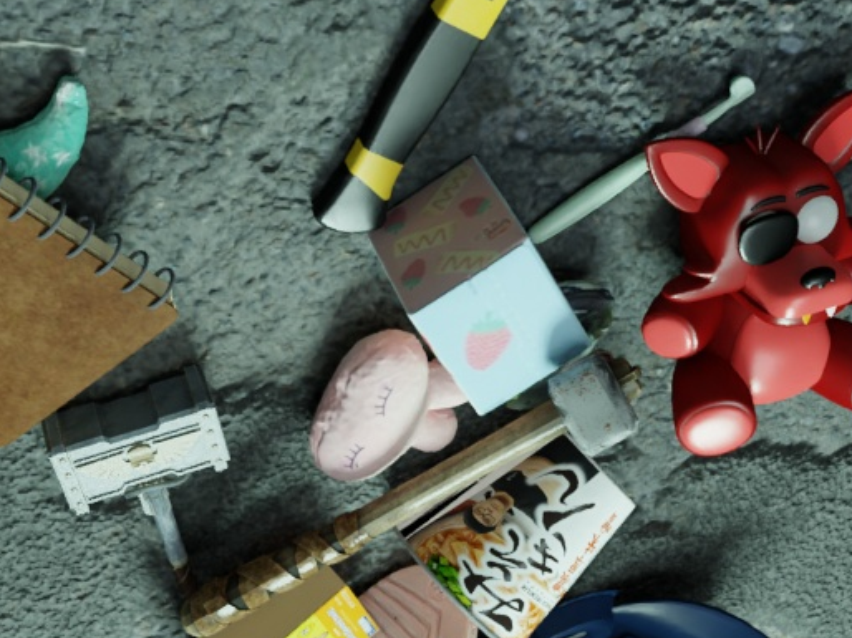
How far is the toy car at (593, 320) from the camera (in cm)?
94.9
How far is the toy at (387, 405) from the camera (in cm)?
93.6
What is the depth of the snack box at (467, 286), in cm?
86.3
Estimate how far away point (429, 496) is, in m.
0.894
